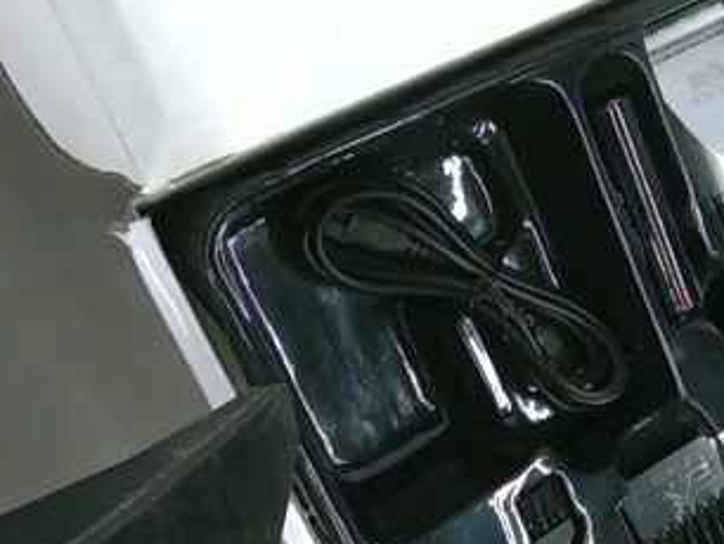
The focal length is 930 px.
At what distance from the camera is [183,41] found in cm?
20.5

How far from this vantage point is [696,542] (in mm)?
266

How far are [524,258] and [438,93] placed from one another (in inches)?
2.72

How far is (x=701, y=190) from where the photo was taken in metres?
0.26

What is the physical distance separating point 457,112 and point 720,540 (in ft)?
0.50

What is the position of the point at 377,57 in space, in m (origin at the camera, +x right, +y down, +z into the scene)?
(0.004, -0.050, 0.218)

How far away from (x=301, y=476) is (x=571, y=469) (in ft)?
0.25

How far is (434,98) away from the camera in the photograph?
9.08 inches

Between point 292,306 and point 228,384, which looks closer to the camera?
point 228,384

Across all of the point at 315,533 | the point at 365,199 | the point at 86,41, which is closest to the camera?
the point at 86,41

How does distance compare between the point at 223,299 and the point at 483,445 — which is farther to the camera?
the point at 483,445

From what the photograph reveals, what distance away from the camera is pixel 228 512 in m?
0.12

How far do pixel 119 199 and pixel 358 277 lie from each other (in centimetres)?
6.8

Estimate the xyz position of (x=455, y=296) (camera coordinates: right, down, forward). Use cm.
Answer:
(2.7, 0.7, 26.1)

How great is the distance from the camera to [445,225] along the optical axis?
0.26 m

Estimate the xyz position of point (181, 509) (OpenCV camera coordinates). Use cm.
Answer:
(-2.0, 2.6, 10.6)

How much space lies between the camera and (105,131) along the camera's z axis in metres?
0.19

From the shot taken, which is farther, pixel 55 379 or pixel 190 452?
pixel 55 379

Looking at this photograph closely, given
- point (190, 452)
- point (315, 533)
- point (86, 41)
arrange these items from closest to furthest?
point (190, 452) → point (86, 41) → point (315, 533)

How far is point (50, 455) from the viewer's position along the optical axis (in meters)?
0.26

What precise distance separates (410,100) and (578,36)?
49mm

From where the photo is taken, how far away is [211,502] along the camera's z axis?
11.5 centimetres

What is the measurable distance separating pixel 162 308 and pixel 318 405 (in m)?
0.07
